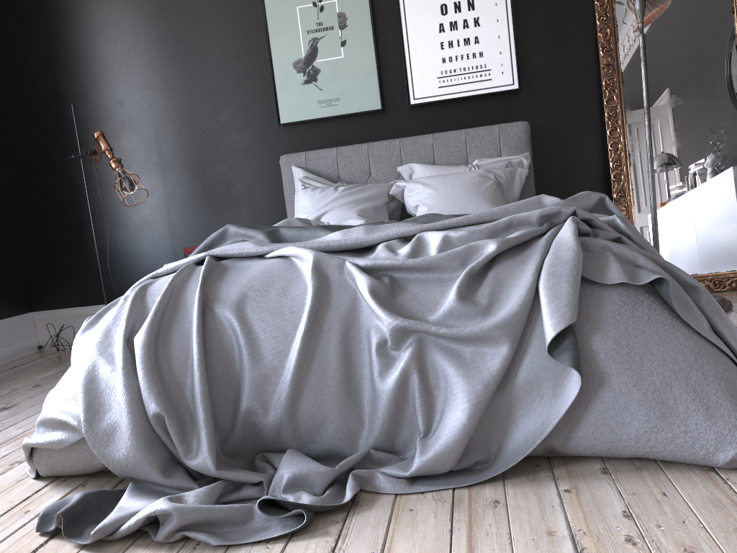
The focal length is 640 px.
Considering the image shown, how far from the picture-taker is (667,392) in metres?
1.74

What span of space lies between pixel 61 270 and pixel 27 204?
0.60 metres

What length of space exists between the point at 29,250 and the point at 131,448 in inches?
157

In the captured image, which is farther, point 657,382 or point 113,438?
point 113,438

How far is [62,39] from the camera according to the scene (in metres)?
4.95

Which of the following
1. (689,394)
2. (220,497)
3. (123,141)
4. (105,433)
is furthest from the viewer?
(123,141)

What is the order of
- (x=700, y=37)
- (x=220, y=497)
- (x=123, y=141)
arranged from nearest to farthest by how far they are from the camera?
(x=220, y=497) < (x=700, y=37) < (x=123, y=141)

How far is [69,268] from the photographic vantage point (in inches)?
204

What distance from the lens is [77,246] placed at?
16.9 feet

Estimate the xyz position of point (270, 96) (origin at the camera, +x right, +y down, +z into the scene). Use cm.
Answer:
(-73, -144, 476)

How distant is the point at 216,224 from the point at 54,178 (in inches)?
55.0

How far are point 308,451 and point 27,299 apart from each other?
4207mm

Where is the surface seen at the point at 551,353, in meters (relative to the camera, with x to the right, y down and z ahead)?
(0.52, 0.18, 1.82)

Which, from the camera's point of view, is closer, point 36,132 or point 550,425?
point 550,425

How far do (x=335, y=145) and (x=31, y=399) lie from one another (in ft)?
8.62

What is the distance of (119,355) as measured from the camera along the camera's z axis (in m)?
2.04

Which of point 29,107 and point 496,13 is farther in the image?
point 29,107

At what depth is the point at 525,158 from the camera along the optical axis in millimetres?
4345

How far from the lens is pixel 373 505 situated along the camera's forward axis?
1.74m

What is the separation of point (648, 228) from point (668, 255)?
220 mm

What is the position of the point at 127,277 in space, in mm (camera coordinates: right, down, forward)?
(-1934, -94, 5126)

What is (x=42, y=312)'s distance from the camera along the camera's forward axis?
528 centimetres

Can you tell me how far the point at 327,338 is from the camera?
2025mm
